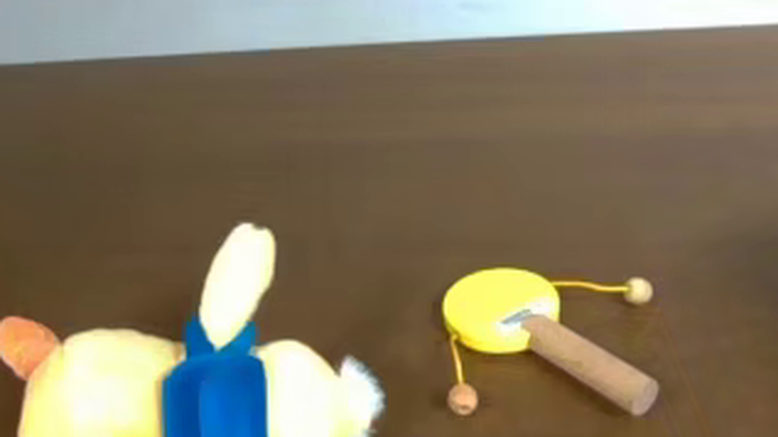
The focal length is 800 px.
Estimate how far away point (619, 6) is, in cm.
57.5
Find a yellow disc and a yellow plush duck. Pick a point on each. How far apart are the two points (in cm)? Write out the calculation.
Yellow disc: at (492, 295), depth ≈ 34.6 cm
Yellow plush duck: at (209, 416), depth ≈ 26.1 cm
Gap across the image ≈ 11.4 cm
Depth gap = 34.6 − 26.1 = 8.5 cm
Total distance = √(gap across the image² + depth gap²) = √(11.4² + 8.5²) = 14.2 cm
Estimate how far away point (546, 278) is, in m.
0.372
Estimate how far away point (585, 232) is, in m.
0.398
